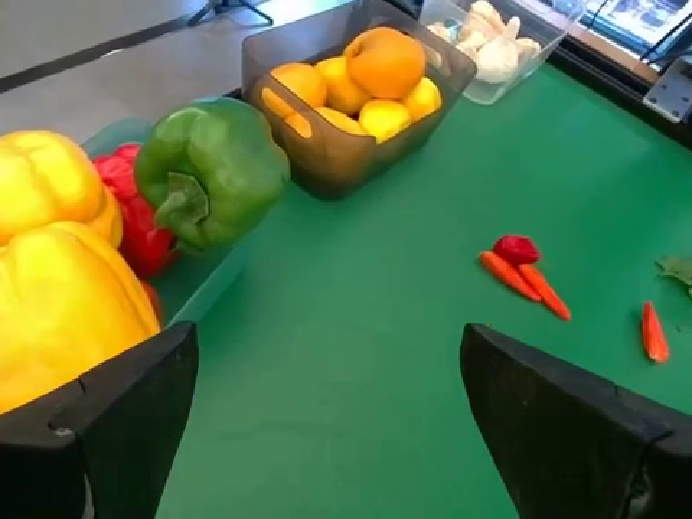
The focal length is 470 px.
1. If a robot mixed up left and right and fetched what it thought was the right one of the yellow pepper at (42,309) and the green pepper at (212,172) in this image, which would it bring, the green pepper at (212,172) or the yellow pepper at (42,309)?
the yellow pepper
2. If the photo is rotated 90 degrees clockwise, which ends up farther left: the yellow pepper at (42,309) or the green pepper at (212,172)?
the yellow pepper
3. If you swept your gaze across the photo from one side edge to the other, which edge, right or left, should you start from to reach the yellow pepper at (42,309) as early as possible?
left
